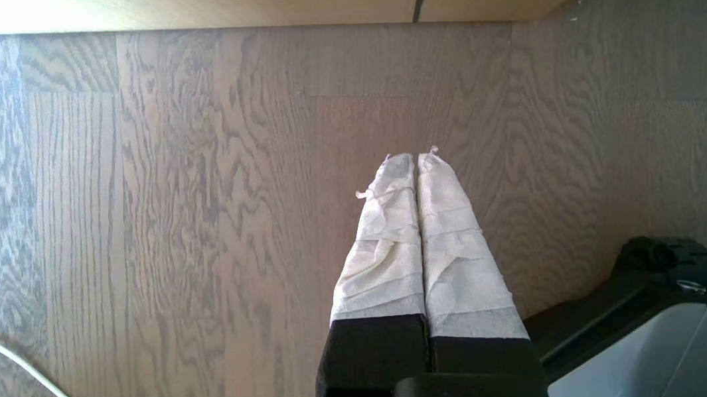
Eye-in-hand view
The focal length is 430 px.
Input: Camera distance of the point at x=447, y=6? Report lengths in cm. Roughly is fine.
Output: 45 centimetres
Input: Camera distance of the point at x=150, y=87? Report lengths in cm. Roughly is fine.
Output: 57 centimetres
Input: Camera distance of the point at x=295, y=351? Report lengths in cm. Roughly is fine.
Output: 61 centimetres
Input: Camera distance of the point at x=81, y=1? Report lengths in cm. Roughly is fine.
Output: 43 centimetres
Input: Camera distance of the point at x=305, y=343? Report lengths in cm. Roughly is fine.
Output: 60 centimetres
